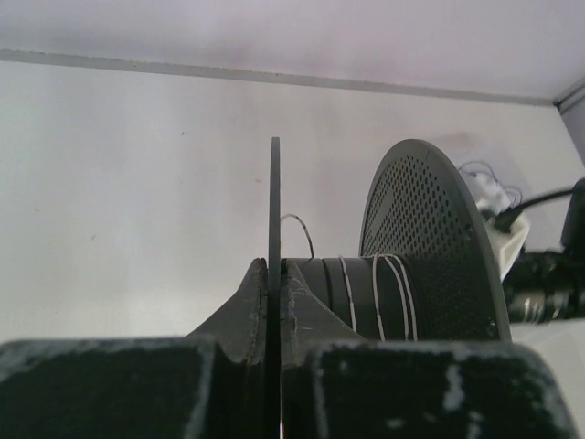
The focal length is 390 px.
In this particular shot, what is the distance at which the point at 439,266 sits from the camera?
15.3 cm

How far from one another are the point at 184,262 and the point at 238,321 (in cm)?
40.7

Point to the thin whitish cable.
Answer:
(376, 297)

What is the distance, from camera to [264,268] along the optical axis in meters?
0.132

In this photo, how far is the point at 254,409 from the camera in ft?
0.181

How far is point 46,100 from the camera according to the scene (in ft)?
1.650

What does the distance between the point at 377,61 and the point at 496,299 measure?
0.622 metres

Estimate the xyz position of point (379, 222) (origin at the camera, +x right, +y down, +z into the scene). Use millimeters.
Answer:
(49, 2, 223)

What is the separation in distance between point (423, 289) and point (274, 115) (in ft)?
1.592

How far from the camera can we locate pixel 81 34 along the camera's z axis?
1.726 feet

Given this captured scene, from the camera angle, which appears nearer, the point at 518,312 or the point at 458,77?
the point at 518,312

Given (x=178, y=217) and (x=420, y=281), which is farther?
(x=178, y=217)

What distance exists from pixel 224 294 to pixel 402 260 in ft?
1.075

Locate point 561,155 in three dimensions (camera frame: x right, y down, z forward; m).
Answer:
(0.519, -0.123, 0.770)

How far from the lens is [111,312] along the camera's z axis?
430 millimetres

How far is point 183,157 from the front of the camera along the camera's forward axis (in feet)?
1.737

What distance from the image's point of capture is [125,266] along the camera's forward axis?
1.487 feet

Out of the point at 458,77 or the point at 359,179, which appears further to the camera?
the point at 458,77
